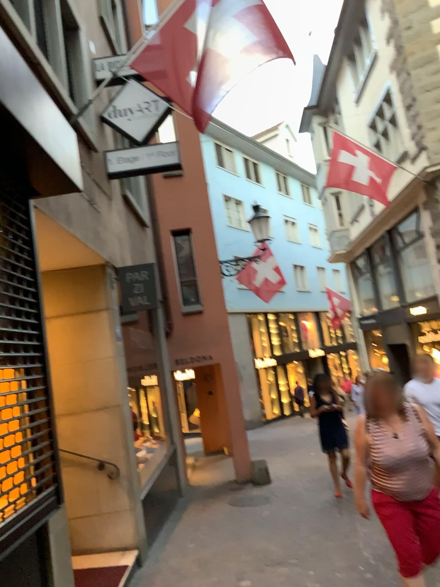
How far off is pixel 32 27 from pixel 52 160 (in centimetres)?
161

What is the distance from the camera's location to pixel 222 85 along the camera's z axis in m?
3.76

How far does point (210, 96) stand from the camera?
382 centimetres

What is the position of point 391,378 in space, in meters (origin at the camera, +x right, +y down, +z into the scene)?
(1.11, 0.58, 3.15)

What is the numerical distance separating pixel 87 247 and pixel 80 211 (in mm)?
345

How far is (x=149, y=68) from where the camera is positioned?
14.5ft

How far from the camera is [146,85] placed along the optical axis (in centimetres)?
446

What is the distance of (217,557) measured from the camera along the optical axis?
465 centimetres

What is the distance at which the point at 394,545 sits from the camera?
9.89 feet

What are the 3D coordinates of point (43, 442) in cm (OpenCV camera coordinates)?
(-99, 88, 277)

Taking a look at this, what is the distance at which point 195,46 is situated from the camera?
4.32 metres

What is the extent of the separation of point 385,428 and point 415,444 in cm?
19

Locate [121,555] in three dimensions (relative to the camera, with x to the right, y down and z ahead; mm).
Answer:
(-849, 2330, 4277)

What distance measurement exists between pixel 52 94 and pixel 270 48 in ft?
5.94

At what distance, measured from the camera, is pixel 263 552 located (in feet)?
15.0

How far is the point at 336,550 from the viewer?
4.37m
